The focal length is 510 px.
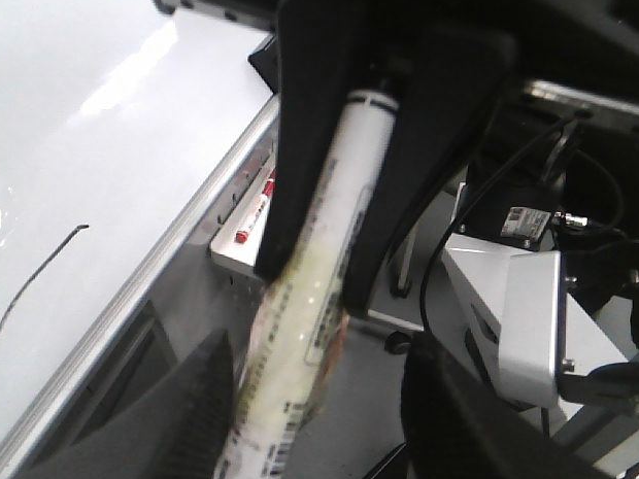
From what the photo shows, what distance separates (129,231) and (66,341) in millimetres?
95

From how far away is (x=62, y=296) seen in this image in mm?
367

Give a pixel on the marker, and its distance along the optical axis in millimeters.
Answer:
[310, 303], 108 millimeters

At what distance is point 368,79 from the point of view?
11.5 cm

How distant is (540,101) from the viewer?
11.7cm

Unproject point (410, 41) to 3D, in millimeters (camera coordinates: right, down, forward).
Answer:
(21, -45, 115)

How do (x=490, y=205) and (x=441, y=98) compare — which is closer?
(x=441, y=98)

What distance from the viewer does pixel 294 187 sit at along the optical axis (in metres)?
0.11

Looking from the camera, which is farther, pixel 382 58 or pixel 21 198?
pixel 21 198

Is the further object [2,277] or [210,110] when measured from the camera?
[210,110]

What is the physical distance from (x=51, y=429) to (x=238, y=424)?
301mm

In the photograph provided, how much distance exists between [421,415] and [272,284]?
0.04 meters

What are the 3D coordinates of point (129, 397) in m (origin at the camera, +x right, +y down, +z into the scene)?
(-0.186, 0.154, 0.508)

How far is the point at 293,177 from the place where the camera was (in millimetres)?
113

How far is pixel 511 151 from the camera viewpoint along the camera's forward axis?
1.397ft

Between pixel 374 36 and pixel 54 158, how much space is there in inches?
13.26

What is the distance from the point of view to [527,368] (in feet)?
0.74

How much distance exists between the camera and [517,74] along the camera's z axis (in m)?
0.12
